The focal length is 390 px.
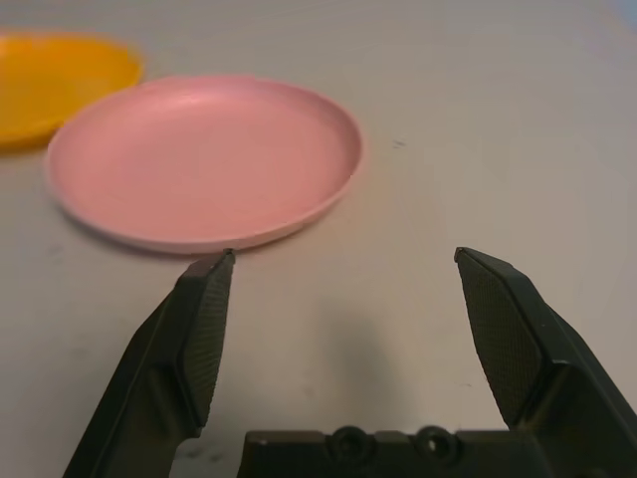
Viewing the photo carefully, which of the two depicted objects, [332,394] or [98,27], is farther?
[98,27]

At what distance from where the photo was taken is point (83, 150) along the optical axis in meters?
0.241

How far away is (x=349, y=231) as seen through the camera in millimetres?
224

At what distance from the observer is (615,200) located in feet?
0.815

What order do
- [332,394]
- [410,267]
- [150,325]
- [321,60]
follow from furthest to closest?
[321,60] > [410,267] > [332,394] > [150,325]

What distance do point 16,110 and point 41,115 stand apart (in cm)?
2.1

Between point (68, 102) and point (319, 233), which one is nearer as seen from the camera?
point (319, 233)

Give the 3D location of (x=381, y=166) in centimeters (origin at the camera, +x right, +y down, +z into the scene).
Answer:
(4.6, -4.9, 26.5)

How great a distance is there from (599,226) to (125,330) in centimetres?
26.7

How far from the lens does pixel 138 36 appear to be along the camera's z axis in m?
0.414

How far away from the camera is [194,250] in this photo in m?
0.196

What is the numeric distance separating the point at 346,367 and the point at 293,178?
124mm

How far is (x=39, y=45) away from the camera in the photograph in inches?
13.96

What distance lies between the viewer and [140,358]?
0.080 m

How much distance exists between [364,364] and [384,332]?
20 mm

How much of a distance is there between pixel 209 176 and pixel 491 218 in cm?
17.5

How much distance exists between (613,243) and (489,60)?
0.240m

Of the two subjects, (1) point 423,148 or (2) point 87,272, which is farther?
(1) point 423,148

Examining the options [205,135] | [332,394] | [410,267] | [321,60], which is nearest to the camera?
[332,394]

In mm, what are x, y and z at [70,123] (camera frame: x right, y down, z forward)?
(-151, -71, 240)

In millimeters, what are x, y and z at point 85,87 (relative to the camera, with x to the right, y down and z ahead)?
(-190, -127, 323)

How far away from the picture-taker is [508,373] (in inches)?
3.55

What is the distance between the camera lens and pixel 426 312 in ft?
0.628
